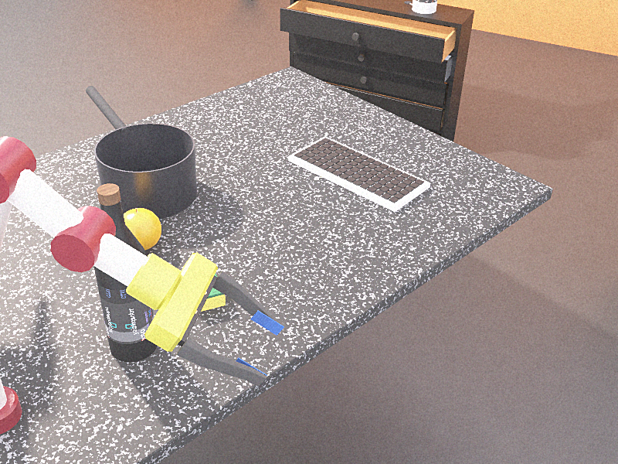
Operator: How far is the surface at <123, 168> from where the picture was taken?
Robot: approximately 1.58 m
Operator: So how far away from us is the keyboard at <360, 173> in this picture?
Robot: approximately 1.60 m
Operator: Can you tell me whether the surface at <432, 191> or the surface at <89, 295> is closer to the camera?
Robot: the surface at <89, 295>
